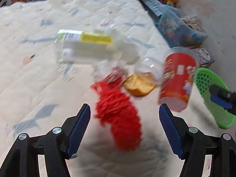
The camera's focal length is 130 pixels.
How broad is the golden wrapper at (140, 84)?
approx. 2.4 in
Measure the straight-line distance from the cream quilt at (21, 77) to the yellow label at (96, 38).
approx. 6.7 in
i need the depth for the yellow label at (96, 38)
approx. 9.0 in
